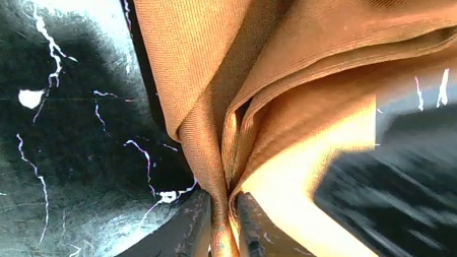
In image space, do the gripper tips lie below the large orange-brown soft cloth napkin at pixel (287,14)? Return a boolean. True.
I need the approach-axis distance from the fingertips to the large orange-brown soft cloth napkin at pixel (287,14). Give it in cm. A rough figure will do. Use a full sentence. Looking down the gripper's axis, the fingertips are behind the large orange-brown soft cloth napkin at pixel (287,14) by 3 cm.
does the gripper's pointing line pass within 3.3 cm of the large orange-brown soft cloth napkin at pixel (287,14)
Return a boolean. False
